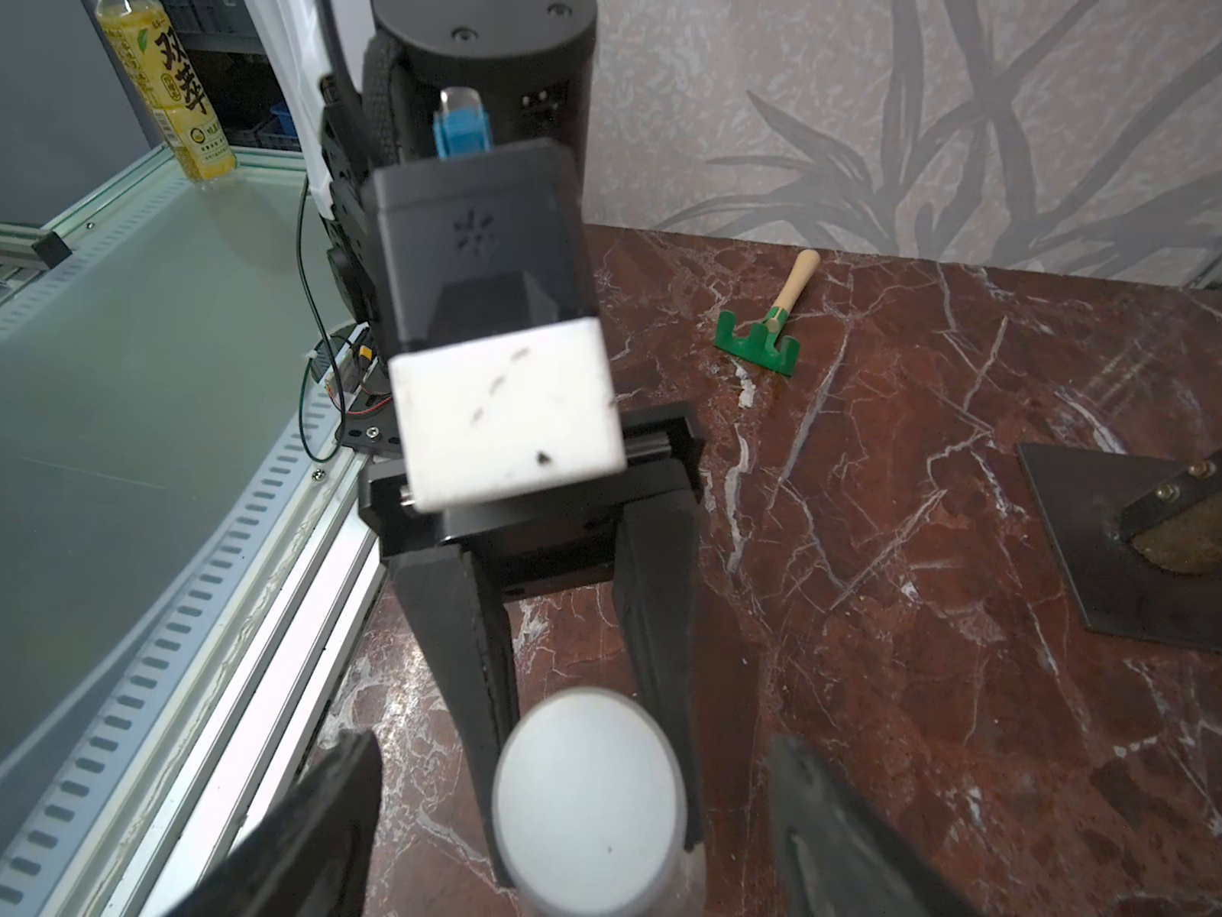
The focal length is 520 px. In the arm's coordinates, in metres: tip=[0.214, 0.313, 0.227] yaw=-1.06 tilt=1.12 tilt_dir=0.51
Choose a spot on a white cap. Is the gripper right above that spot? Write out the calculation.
White cap: pixel (589, 801)
Spot straight below the gripper: (573, 769)
Gap right in the picture ≈ 0.003 m
Gap up in the picture ≈ -0.005 m
Picture right, in the arm's axes = (cos(yaw), sin(yaw)) = (cos(-1.06), sin(-1.06)) = (0.489, -0.872)
Picture up, in the arm's axes = (-sin(yaw), cos(yaw)) = (0.872, 0.489)
Move = gap right · picture right + gap up · picture up = 0.003 · (0.489, -0.872) + (-0.005) · (0.872, 0.489) = (-0.003, -0.005) m
Target = tip + move = (0.214, 0.313) + (-0.003, -0.005) = (0.211, 0.308) m
Length of the move = √((-0.003)² + (-0.005)²) = 0.006 m
Lined up (within 0.02 m)? 0.006 < 0.02, so yes
